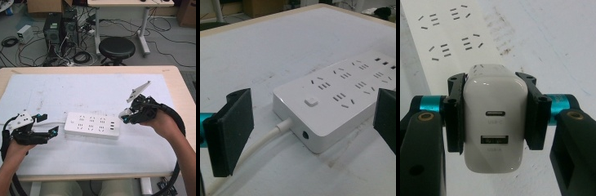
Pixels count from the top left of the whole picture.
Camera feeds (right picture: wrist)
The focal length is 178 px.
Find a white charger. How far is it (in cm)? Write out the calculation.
Location: (495, 122)
Endpoints: (465, 118), (525, 118)
Apparent size = 525 - 465 = 60 px
Physical size ≈ 3.3 cm
Depth = focal length × physical size / apparent size = 178 × 3.3 / 60 = 9.8 cm
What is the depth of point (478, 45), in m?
0.20
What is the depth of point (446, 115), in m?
0.09
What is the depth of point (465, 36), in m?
0.20
